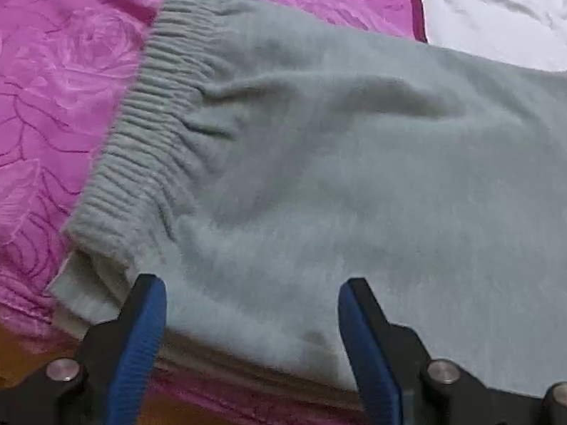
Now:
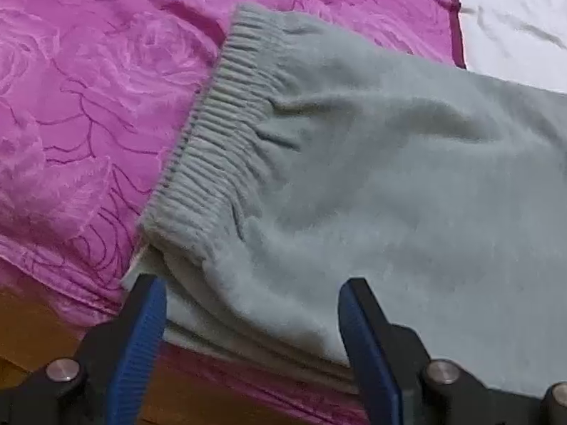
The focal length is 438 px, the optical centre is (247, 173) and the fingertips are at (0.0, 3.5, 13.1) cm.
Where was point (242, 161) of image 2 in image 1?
[169, 157]
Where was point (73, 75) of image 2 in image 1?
[10, 78]
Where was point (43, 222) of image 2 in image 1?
out of view
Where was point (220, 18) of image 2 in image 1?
[158, 7]
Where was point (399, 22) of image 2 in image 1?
out of view
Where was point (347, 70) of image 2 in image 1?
[284, 50]
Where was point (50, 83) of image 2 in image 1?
out of view
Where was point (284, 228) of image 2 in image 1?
[220, 226]
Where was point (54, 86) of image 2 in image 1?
out of view
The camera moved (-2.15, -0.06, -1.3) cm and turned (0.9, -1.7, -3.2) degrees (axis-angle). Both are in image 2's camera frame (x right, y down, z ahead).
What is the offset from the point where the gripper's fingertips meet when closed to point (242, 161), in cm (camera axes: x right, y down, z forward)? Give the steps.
Match in image 1: (169, 157)
Lens distortion: small
With the camera's turn undone = (169, 157) rotated by (-0.9, 1.7, 3.2) degrees = (183, 160)
Disparity in x = 183 - 242 = -59 px
Pixels from centre = 183 - 247 = -64 px
Depth = (focal length · move right - pixels from centre · move ahead) / disparity = (438 · (-2.15) - (-64) · (-1.3)) / (-59) = (-941.7 - 83.2) / (-59) = -1024.9 / (-59) = 17.4 cm
Right of the camera = (x - centre x) · depth / focal length = (242 - 247) · 17.4 / 438 = -0.2 cm
Down from the camera = (y - centre y) · depth / focal length = (161 - 173) · 17.4 / 438 = -0.5 cm
Offset = (right, down, depth) - fingertips = (-0.2, -0.5, 17.4) - (0.0, 3.5, 13.1) = (-0.2, -4.0, 4.3) cm
Between the fingers? no
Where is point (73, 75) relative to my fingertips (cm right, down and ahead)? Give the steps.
Match in image 1: (10, 78)
Lens distortion: too large to triangulate
Depth ≈ 22.2 cm
Right of the camera ≈ -9.5 cm
Down from the camera ≈ -5.3 cm
Offset = (right, down, depth) - fingertips = (-9.5, -5.3, 22.2) - (0.0, 3.5, 13.1) = (-9.5, -8.8, 9.1) cm
Between the fingers? no
